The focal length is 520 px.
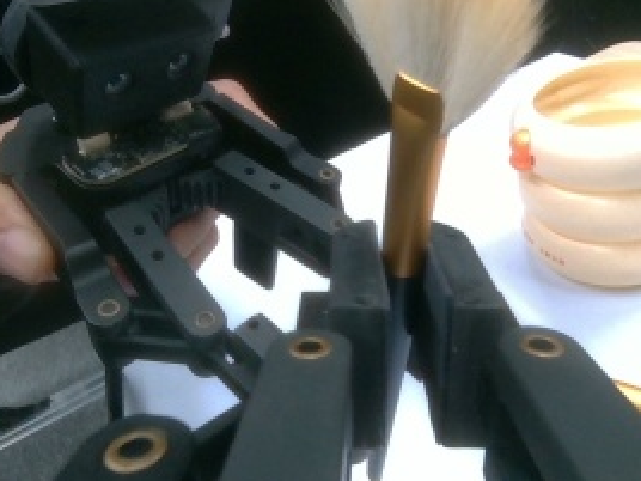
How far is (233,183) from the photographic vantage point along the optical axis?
0.178 m

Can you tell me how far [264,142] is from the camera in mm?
187

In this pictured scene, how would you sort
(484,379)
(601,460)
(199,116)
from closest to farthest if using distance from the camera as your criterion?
(601,460) → (484,379) → (199,116)

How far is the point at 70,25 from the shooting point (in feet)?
0.470

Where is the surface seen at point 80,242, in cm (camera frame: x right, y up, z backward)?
(-6.8, -0.1, -14.9)

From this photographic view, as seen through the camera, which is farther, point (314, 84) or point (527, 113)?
point (314, 84)

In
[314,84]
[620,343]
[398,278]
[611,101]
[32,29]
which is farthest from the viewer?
[314,84]

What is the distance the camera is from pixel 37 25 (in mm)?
142

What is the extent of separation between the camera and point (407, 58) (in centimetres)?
7.7

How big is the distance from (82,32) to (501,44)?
0.390 feet

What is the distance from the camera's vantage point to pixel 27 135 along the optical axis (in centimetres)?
16.9

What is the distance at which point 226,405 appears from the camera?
307mm

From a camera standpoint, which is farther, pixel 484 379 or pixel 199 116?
pixel 199 116

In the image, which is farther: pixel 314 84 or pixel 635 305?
pixel 314 84

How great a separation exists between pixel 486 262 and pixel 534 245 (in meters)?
0.037

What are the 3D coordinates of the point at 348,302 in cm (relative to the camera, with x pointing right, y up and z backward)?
(0.4, -1.0, -8.1)

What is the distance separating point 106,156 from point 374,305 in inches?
4.70

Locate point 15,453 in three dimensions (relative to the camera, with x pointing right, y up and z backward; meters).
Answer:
(-0.748, -0.523, -1.316)

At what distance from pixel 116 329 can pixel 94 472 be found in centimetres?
8.5

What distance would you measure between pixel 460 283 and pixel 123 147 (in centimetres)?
12.7

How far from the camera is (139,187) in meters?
0.167

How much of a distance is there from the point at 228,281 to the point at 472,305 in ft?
1.104

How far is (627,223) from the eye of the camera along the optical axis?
0.811 ft
